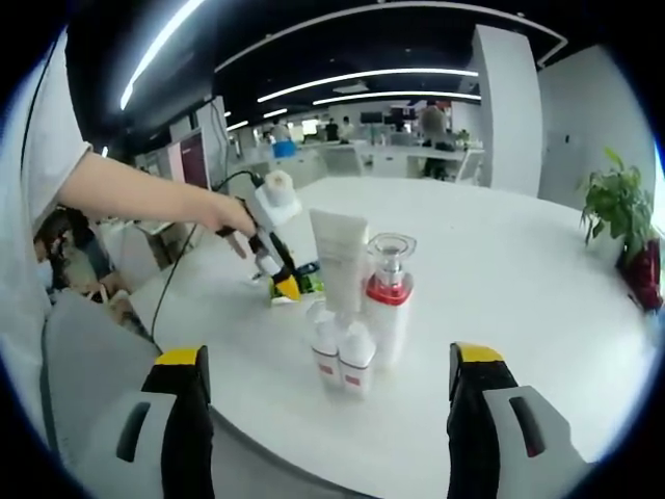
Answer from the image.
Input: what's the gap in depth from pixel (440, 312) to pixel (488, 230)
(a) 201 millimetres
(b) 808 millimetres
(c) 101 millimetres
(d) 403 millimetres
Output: a
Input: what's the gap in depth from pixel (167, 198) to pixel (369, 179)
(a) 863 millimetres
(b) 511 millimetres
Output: a
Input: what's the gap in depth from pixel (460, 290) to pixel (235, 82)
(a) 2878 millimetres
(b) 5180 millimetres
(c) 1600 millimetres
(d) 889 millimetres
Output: a
